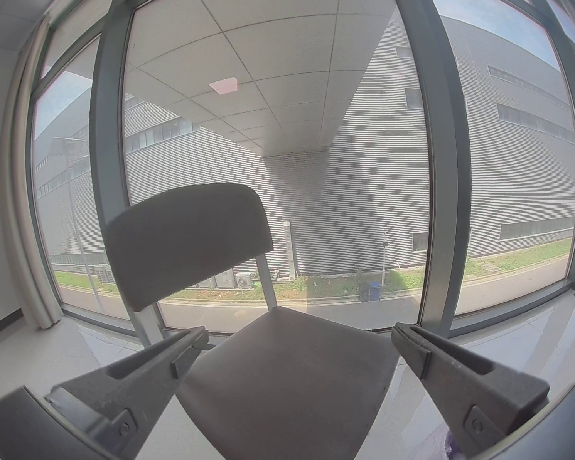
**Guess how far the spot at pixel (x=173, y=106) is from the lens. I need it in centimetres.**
around 72.4 cm

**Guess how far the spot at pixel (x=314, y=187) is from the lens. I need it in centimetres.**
around 74.3 cm

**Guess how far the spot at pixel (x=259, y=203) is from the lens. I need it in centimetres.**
around 53.7 cm

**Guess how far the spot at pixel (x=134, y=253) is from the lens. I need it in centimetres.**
around 30.4 cm

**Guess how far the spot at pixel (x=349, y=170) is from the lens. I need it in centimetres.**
around 71.0 cm

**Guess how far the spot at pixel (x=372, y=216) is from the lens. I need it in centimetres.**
around 74.0 cm

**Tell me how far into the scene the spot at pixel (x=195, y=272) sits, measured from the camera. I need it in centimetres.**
around 39.4 cm

